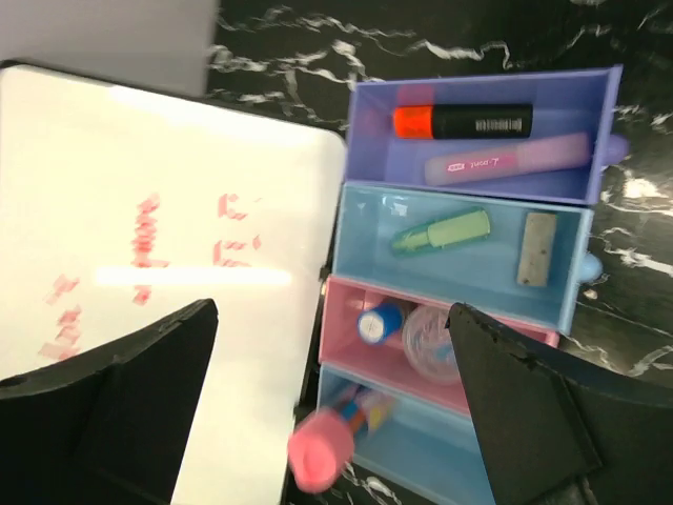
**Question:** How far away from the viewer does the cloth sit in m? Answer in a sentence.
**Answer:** I don't see any cloth in this image.

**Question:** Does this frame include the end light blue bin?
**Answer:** yes

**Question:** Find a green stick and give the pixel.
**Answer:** (442, 230)

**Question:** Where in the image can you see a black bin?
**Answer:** I can't tell, because I don't see any black bin.

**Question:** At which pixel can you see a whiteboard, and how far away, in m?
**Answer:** (158, 211), 0.360 m

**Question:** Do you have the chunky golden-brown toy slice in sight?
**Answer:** no

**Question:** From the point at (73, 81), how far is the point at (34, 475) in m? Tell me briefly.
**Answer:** ~0.359 m

